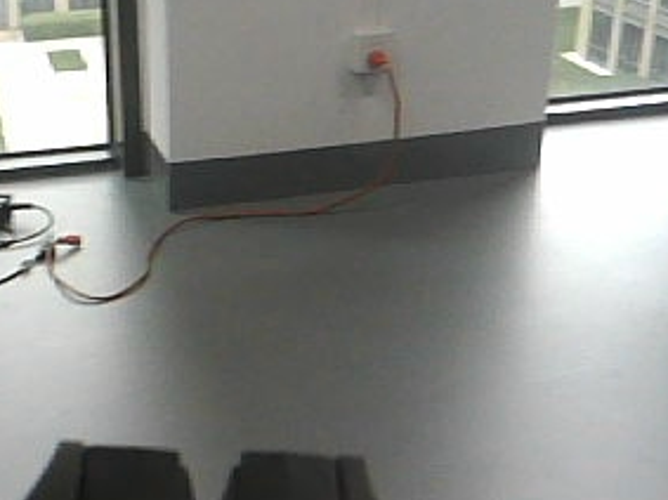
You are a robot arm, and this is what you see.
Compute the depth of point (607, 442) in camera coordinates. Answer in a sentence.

The picture puts point (607, 442) at a depth of 5.9 feet.

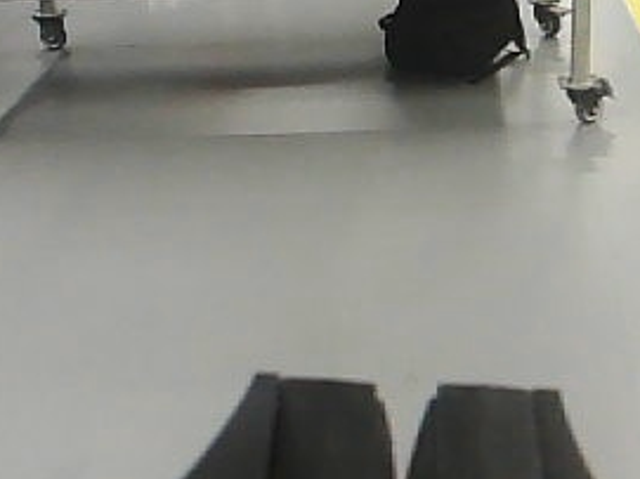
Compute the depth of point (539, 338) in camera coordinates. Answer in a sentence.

The picture puts point (539, 338) at a depth of 6.1 feet.

